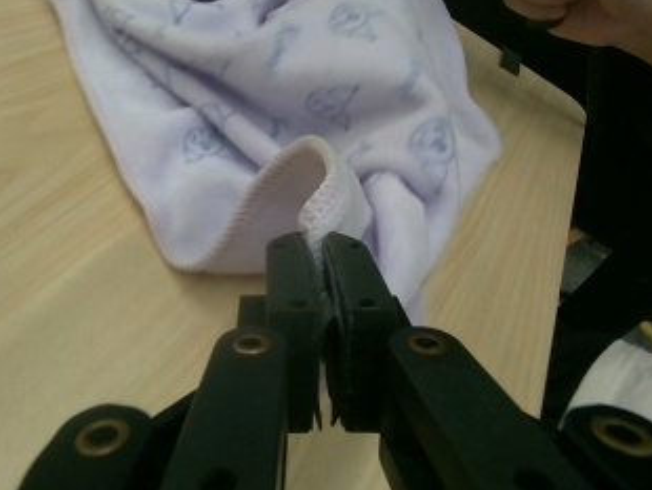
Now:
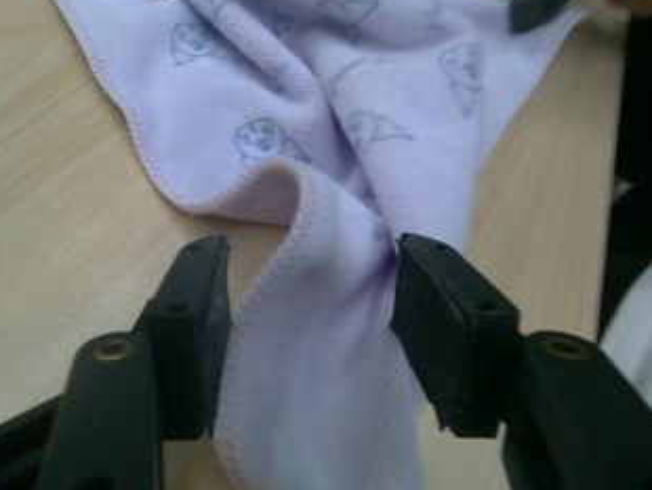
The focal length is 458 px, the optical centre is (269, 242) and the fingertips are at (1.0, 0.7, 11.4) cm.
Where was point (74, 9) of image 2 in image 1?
[108, 119]
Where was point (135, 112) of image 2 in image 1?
[153, 206]
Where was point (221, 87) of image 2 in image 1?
[224, 180]
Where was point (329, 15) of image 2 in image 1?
[318, 109]
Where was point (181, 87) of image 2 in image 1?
[191, 182]
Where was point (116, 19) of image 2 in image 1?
[141, 127]
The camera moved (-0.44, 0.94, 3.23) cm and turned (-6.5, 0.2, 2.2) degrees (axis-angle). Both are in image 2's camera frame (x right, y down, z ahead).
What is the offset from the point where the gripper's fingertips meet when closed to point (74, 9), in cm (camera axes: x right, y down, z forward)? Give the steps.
In image 1: (108, 119)
Lens distortion: small
With the camera's turn undone = (108, 119) rotated by (6.5, -0.2, -2.2) degrees = (94, 68)
Parallax in y = 68 − 9 = 59 px
Pixels from centre = 68 − 242 = -174 px
Depth = (focal length × move down − pixels from centre × move ahead) / parallax = (458 × 0.94 − (-174) × 3.23) / 59 = (430.52 − (-562.02)) / 59 = 992.54 / 59 = 16.8 cm
Right of the camera = (x − centre x) × depth / focal length = (74 − 269) × 16.8 / 458 = -7.2 cm
Down from the camera = (y − centre y) × depth / focal length = (9 − 242) × 16.8 / 458 = -8.5 cm
From the fingertips = (right, down, depth) − fingertips = (-7.2, -8.5, 16.8) − (1.0, 0.7, 11.4) = (-8.2, -9.2, 5.4) cm
Between the fingers? no
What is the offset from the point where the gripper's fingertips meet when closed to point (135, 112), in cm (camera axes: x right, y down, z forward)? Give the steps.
In image 1: (153, 206)
Lens distortion: small
With the camera's turn undone = (153, 206) rotated by (6.5, -0.2, -2.2) degrees = (147, 158)
Parallax in y = 158 − 112 = 46 px
Pixels from centre = 158 − 242 = -84 px
Depth = (focal length × move down − pixels from centre × move ahead) / parallax = (458 × 0.94 − (-84) × 3.23) / 46 = (430.52 − (-271.32)) / 46 = 701.84 / 46 = 15.3 cm
Right of the camera = (x − centre x) × depth / focal length = (135 − 269) × 15.3 / 458 = -4.5 cm
Down from the camera = (y − centre y) × depth / focal length = (112 − 242) × 15.3 / 458 = -4.3 cm
From the fingertips = (right, down, depth) − fingertips = (-4.5, -4.3, 15.3) − (1.0, 0.7, 11.4) = (-5.5, -5.0, 3.9) cm
Between the fingers? no
